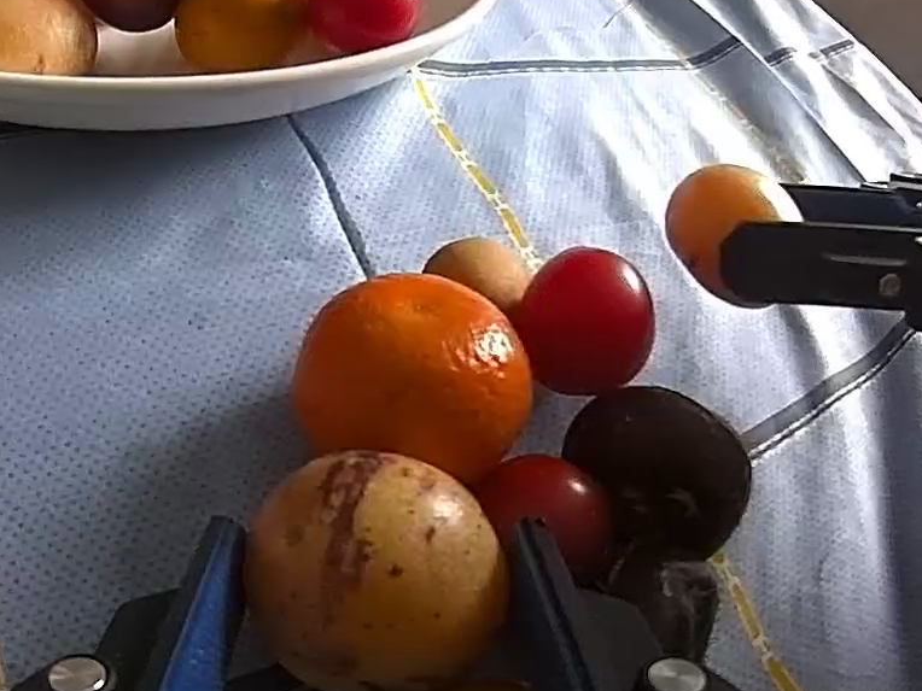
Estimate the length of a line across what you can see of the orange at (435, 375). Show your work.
Real size ~ 4.4 cm
Edge pixels: (301, 348), (531, 396)
Apparent size = sqrt((531 - 301)**2 + (396 - 348)**2) = 235 px
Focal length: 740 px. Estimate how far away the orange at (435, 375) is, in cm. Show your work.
Depth = focal length * real size / apparent size = 740 * 4.4 / 235 = 13.9 cm
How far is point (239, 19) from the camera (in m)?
0.183
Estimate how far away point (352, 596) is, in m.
0.102
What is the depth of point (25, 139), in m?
0.190
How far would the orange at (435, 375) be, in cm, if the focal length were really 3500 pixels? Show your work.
Depth = focal length * real size / apparent size = 3500 * 4.4 / 235 = 65.5 cm
